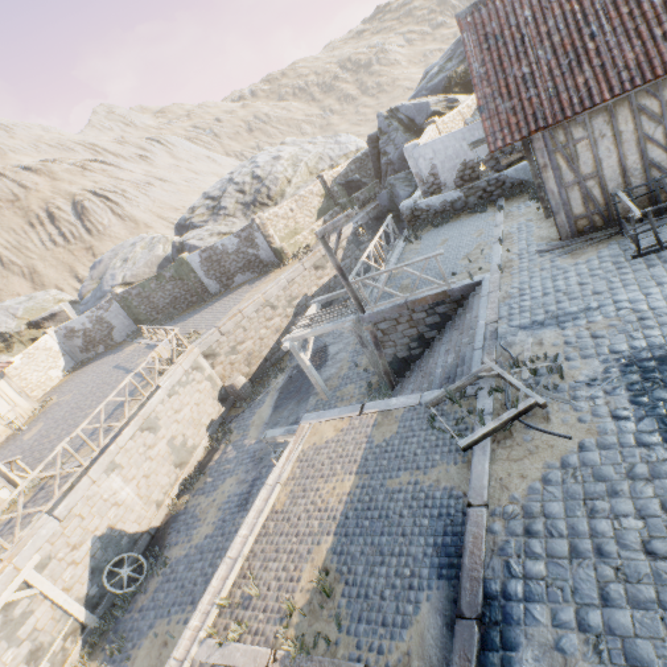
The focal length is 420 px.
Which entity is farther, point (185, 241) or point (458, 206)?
point (185, 241)

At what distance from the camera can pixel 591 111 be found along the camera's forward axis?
8873 mm

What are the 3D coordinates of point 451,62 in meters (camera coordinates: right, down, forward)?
(7.91, -18.16, 27.71)

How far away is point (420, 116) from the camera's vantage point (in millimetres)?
25113

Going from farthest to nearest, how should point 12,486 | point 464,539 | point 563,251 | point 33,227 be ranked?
point 33,227, point 12,486, point 563,251, point 464,539

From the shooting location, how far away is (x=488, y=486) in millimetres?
5929

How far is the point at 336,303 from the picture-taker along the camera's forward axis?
2502 cm

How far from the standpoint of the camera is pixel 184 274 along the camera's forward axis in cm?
2842

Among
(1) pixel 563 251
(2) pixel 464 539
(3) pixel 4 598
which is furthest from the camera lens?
(3) pixel 4 598

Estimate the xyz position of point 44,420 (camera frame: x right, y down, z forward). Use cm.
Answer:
(-1512, 455, 2309)

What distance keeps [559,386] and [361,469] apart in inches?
146

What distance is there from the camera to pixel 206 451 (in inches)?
727

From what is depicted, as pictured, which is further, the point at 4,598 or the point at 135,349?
the point at 135,349

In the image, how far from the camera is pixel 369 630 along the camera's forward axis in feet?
17.2

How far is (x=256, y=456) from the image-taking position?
16098 millimetres

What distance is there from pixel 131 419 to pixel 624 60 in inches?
711

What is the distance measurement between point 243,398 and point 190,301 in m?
11.7

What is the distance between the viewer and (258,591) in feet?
21.6

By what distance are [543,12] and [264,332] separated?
56.0 feet

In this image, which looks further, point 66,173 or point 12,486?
point 66,173

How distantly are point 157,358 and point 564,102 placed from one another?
16721 mm

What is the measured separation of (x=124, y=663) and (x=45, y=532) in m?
4.13

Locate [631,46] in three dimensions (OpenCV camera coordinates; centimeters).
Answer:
(624, -599, 844)
